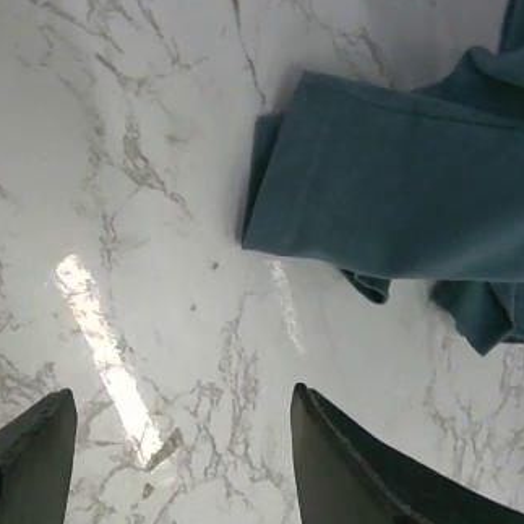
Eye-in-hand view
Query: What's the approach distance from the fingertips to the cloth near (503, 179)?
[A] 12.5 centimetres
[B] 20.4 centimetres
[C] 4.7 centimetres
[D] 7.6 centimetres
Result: A
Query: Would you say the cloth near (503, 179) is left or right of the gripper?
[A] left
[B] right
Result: B
